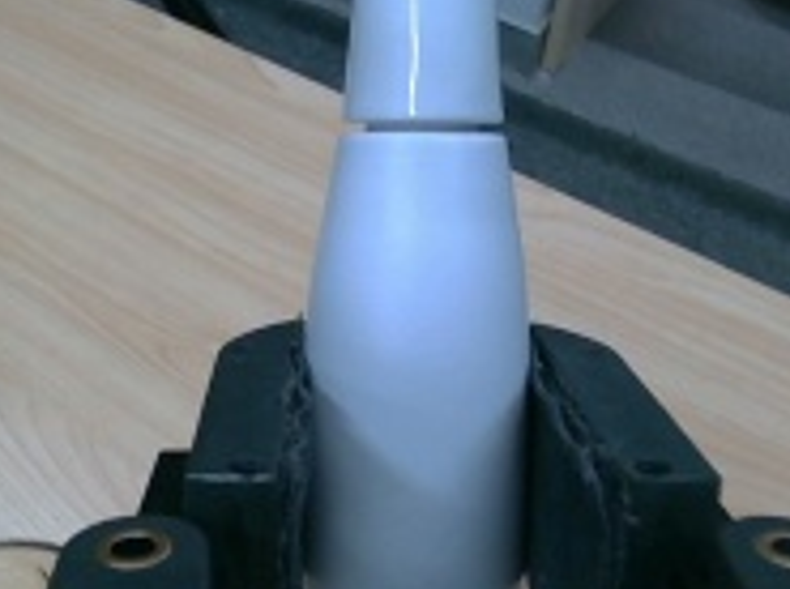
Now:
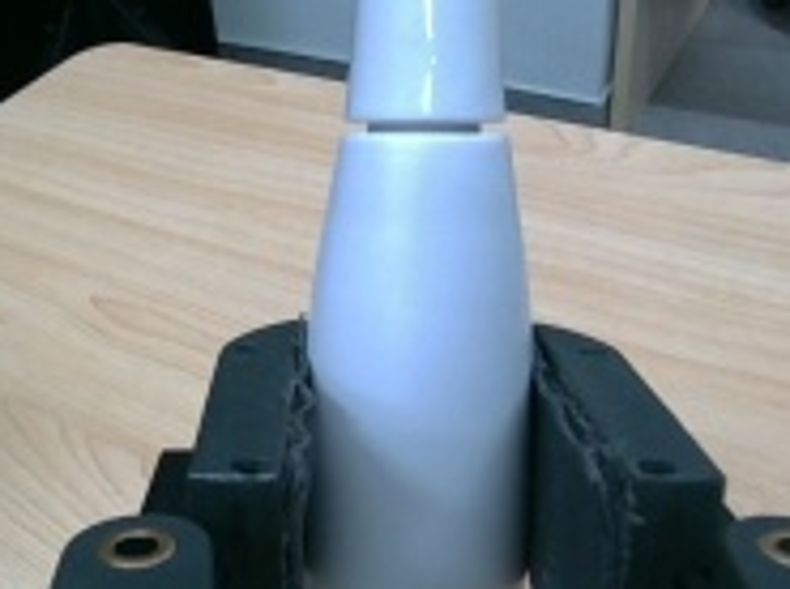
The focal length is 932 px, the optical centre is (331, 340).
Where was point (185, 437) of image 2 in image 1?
[16, 350]
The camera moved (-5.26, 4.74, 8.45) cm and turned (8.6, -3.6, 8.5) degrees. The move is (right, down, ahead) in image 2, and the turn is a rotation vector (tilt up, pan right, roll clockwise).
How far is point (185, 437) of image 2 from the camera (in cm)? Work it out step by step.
Match in image 1: (16, 350)
Lens distortion: small
With the camera's turn undone = (16, 350) rotated by (-8.6, 3.6, -8.5) degrees = (91, 532)
Shift in y = 532 - 437 = 95 px
Pixels from centre = 532 - 340 = 192 px
Depth = (focal length * move down - pixels from centre * move ahead) / shift = (932 * 4.74 - 192 * 8.45) / 95 = (4417.68 - 1622.4) / 95 = 2795.28 / 95 = 29.4 cm
